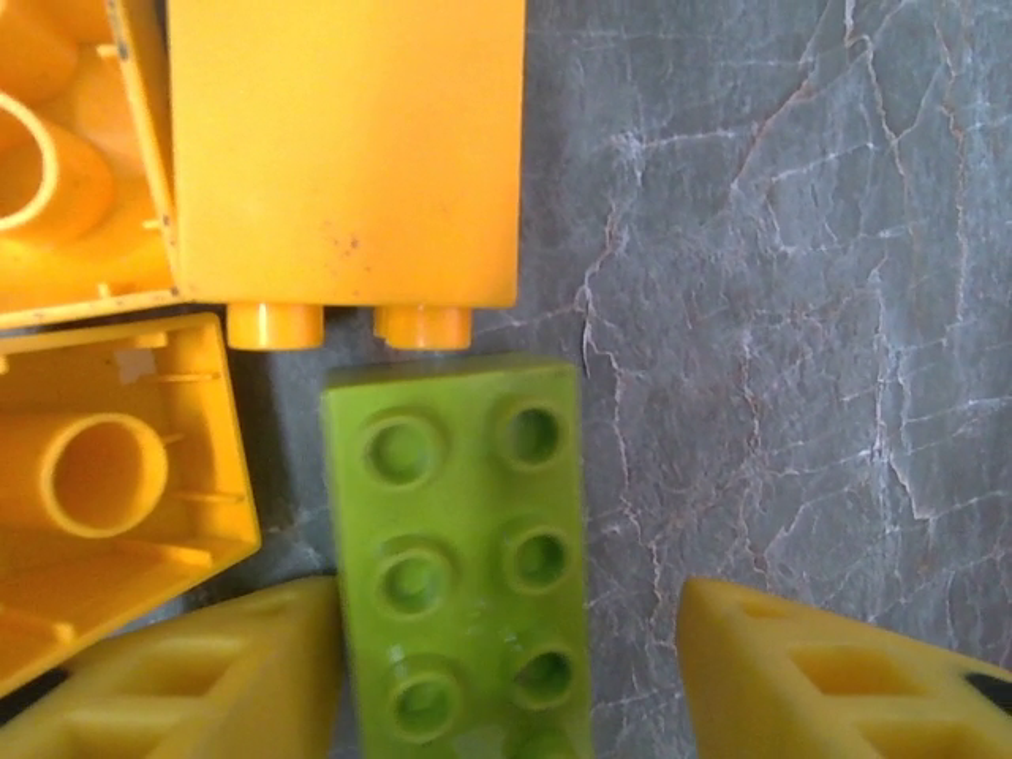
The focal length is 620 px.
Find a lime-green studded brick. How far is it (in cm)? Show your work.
Position in the image: (454, 457)
Edge pixels: (342, 565), (582, 555)
Size in the image = √((582 − 342)² + (565 − 555)²) = 240 px
Actual size ≈ 3.0 cm
Depth = focal length × actual size ÷ size in the image = 620 × 3.0 ÷ 240 = 7.8 cm
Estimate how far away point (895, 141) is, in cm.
11.4
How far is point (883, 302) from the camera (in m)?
0.117
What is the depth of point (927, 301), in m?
0.121
